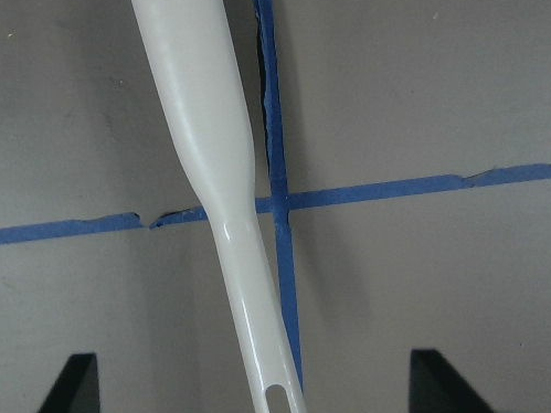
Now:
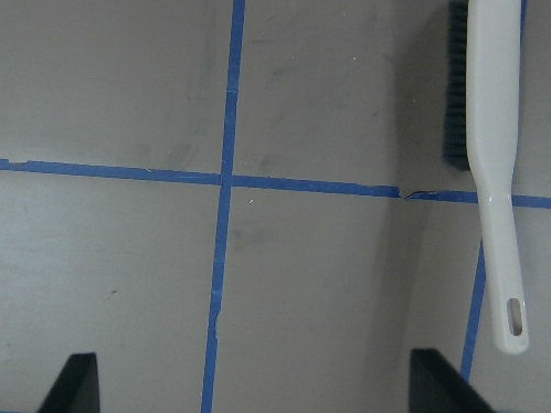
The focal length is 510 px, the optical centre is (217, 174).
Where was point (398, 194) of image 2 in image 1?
[138, 223]
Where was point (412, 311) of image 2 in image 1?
[205, 376]
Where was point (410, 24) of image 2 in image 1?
out of view
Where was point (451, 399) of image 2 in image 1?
on the gripper
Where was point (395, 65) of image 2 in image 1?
[77, 33]
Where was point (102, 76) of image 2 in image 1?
out of view
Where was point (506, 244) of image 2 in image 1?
[262, 297]
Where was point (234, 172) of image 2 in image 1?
out of view
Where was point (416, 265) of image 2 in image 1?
[194, 315]
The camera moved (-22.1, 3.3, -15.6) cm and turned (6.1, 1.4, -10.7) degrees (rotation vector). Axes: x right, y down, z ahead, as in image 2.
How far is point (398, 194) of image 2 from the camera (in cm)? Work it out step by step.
Match in image 1: (138, 223)
Lens distortion: small
With the camera's turn undone = (138, 223) rotated by (-6.1, -1.4, 10.7) degrees = (111, 261)
Disparity in x = 111 - 398 = -287 px
Pixels from centre = 111 - 217 = -106 px
Depth = (focal length · move right - pixels from centre · move ahead) / disparity = (510 · (-22.1) - (-106) · (-15.6)) / (-287) = (-11271 - 1653.6) / (-287) = -12924.6 / (-287) = 45.0 cm
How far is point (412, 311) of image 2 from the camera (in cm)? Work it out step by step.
Match in image 1: (205, 376)
Lens distortion: small
With the camera's turn undone = (205, 376) rotated by (-6.1, -1.4, 10.7) degrees = (147, 435)
Disparity in x = 147 - 412 = -265 px
Pixels from centre = 147 - 217 = -70 px
Depth = (focal length · move right - pixels from centre · move ahead) / disparity = (510 · (-22.1) - (-70) · (-15.6)) / (-265) = (-11271 - 1092) / (-265) = -12363 / (-265) = 46.7 cm
